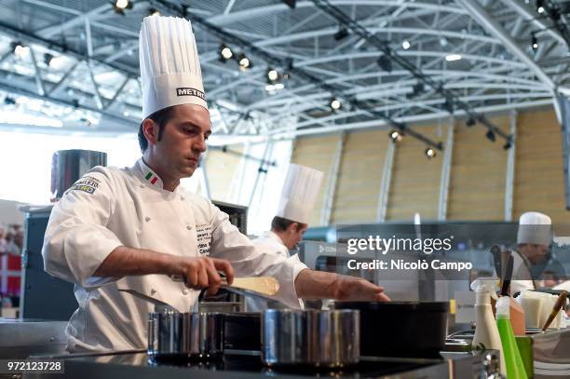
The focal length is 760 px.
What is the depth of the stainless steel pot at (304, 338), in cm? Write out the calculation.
Edges: (260, 337), (360, 338)
Real span ≈ 16.7 cm
Apparent span = √((360 - 260)² + (338 - 337)²) = 100 px
Distance = focal length · real span / apparent span = 760 · 16.7 / 100 = 126.9 cm
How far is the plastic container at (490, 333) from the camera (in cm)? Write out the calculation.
Edges: (490, 279), (502, 376)
Real span ≈ 24.6 cm
Apparent span = √((502 - 490)² + (376 - 279)²) = 98 px
Distance = focal length · real span / apparent span = 760 · 24.6 / 98 = 190.8 cm
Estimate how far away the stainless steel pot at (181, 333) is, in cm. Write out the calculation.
Edges: (147, 335), (223, 337)
Real span ≈ 14.5 cm
Apparent span = √((223 - 147)² + (337 - 335)²) = 76 px
Distance = focal length · real span / apparent span = 760 · 14.5 / 76 = 145.0 cm
